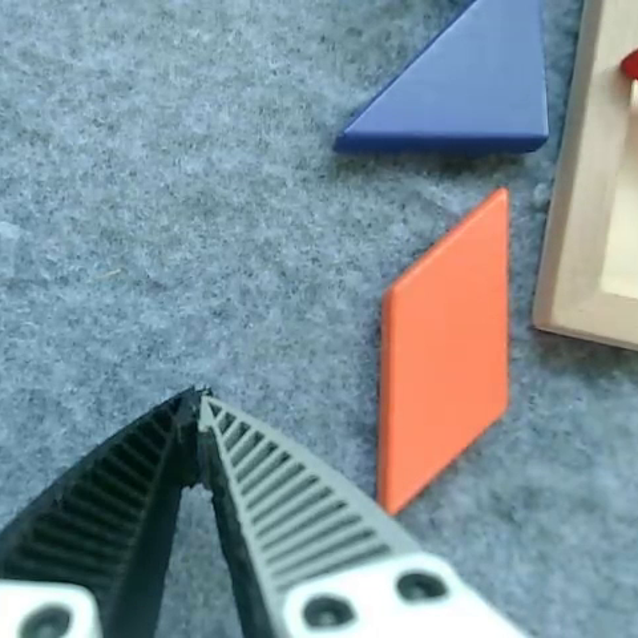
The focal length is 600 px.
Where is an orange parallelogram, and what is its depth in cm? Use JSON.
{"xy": [445, 351], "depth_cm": 12.7}
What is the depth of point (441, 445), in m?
0.126
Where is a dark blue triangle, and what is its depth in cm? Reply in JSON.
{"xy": [472, 87], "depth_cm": 13.1}
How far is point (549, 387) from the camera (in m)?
0.135
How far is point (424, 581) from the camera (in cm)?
7.6
